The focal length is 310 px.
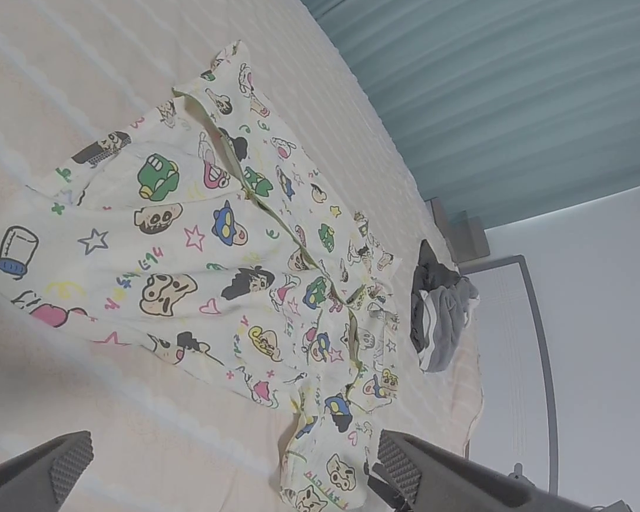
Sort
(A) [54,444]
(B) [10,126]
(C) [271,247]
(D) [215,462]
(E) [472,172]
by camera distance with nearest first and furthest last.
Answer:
(A) [54,444], (B) [10,126], (D) [215,462], (C) [271,247], (E) [472,172]

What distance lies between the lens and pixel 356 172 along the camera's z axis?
30.73 inches

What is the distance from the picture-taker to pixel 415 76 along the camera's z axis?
1.42 m

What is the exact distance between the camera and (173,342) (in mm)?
222

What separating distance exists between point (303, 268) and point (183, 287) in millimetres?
212

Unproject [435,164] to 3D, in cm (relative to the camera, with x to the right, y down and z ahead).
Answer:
(70.0, -54.0, 182.4)

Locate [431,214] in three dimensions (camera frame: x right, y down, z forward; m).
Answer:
(0.751, -0.280, 2.068)

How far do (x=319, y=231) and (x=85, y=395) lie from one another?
0.41 meters

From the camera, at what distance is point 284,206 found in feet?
1.34

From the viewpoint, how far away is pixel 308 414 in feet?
1.11

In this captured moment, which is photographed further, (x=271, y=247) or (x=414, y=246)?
(x=414, y=246)

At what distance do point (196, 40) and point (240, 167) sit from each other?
23.2 cm

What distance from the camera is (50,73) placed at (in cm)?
18.1

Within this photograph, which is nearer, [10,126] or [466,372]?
[10,126]

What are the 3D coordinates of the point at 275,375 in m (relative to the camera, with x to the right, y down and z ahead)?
(-0.044, 0.126, 0.305)

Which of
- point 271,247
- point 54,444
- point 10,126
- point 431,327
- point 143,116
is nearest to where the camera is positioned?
point 54,444

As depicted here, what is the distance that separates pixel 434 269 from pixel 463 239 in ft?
4.12

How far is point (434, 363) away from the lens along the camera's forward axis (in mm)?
847

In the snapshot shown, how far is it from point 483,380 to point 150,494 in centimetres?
167.7

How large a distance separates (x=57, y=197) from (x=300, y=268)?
0.30m

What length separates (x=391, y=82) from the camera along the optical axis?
1463 mm

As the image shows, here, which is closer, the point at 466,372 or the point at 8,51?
the point at 8,51

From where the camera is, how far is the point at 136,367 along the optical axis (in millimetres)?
188
